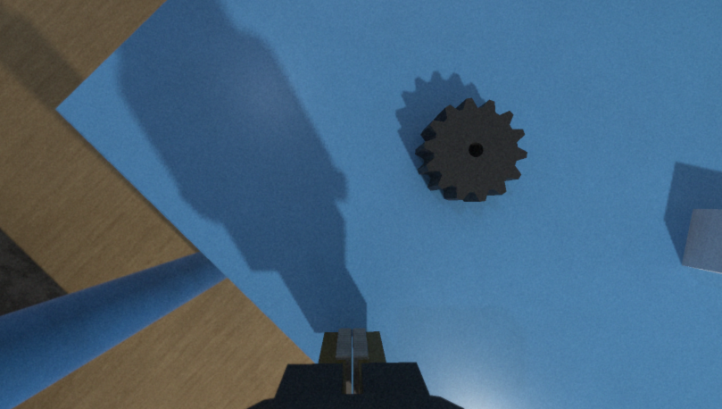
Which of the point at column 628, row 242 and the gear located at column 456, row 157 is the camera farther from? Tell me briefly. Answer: Probably the point at column 628, row 242.
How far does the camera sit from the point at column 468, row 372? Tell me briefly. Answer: The depth is 6.4in.
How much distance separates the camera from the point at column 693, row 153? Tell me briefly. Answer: Around 6.6in.
